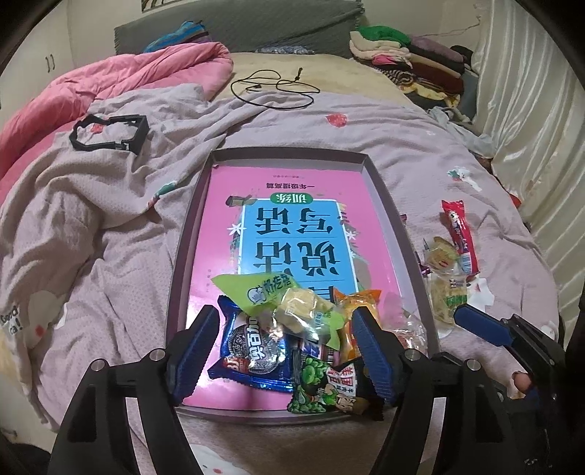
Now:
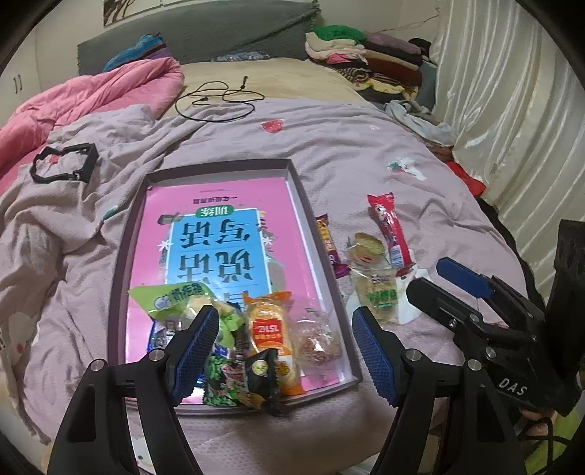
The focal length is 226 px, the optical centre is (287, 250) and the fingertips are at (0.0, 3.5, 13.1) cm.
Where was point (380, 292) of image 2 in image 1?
[456, 296]
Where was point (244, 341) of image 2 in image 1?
[343, 341]
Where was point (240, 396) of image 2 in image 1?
[340, 402]
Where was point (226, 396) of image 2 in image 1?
[318, 402]
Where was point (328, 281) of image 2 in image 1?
[412, 282]
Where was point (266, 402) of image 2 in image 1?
[371, 406]
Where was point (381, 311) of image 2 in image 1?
[454, 315]
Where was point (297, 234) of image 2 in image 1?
[379, 232]
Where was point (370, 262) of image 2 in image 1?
[446, 266]
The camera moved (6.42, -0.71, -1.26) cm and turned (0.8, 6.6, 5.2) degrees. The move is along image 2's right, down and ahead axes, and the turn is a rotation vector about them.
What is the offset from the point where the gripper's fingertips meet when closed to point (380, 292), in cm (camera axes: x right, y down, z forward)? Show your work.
Same point in image 1: (456, 296)
Lens distortion: too large to triangulate
Depth ≈ 21.9 cm
Right of the camera ≈ 9.7 cm
Down from the camera ≈ 4.4 cm
Offset = (right, down, depth) − fingertips = (9.7, 4.4, 21.9) − (0.0, 3.5, 13.1) = (9.7, 0.9, 8.8) cm
Would closing now pinch that exact spot? no
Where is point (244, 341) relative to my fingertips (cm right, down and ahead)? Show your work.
Same point in image 1: (343, 341)
Lens distortion: too large to triangulate
Depth ≈ 17.4 cm
Right of the camera ≈ -3.5 cm
Down from the camera ≈ 7.6 cm
Offset = (right, down, depth) − fingertips = (-3.5, 7.6, 17.4) − (0.0, 3.5, 13.1) = (-3.5, 4.1, 4.3) cm
Would closing now pinch that exact spot? no
